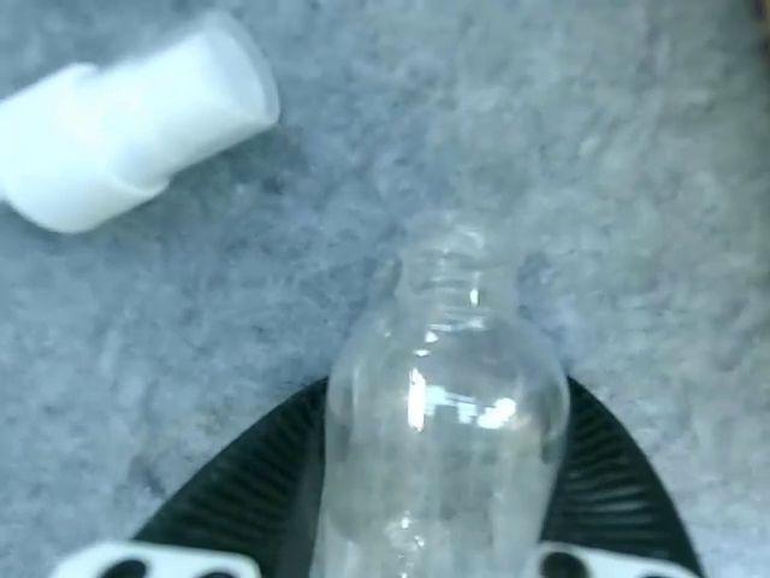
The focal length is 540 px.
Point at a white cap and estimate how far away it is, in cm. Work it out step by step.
Pixel: (94, 139)
Opposite edges: (103, 69), (163, 188)
Size in pixels = √((163 − 103)² + (188 − 69)²) = 133 px
True size ≈ 1.9 cm
Distance = focal length × true size ÷ size in pixels = 540 × 1.9 ÷ 133 = 7.7 cm
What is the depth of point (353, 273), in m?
0.102
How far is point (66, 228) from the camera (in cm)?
8.5
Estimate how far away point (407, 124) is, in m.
0.092
